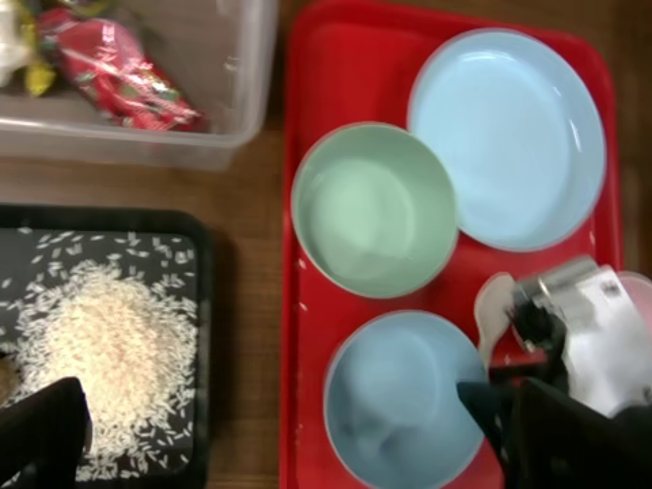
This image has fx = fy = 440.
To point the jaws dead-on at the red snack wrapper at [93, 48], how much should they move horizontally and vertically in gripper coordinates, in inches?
Shift 5.3 inches left and 2.5 inches up.
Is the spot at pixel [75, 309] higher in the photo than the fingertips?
Yes.
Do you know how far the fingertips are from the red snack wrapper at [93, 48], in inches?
Looks like 10.9 inches.
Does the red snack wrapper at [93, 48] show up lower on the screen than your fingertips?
No.
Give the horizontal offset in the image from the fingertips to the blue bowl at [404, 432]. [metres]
0.075 metres right, approximately.
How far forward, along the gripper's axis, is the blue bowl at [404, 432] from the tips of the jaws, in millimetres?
That'd be 163 millimetres.
